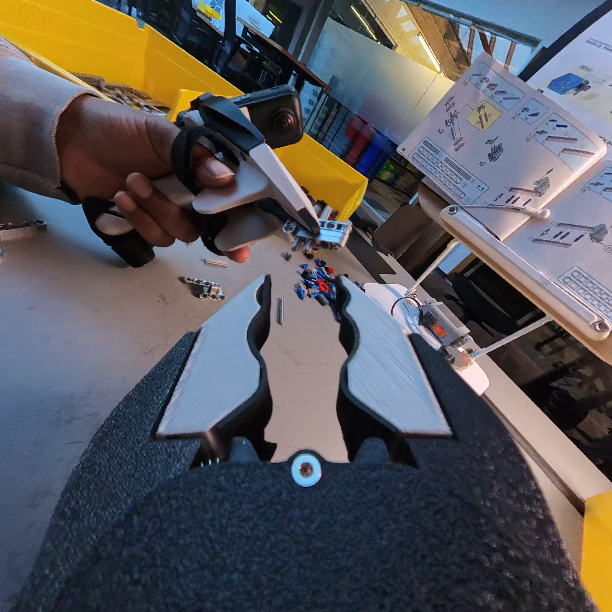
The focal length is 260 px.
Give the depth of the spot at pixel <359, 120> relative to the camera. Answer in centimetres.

451.5 cm, roughly.

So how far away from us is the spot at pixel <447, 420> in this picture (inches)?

It's about 2.6 in away.

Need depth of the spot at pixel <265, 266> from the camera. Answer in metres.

It's about 0.324 m away.

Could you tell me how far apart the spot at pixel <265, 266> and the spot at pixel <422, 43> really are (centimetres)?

approx 557.7 cm

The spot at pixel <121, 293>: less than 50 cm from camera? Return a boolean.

True

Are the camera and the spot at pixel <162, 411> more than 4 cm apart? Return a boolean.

True

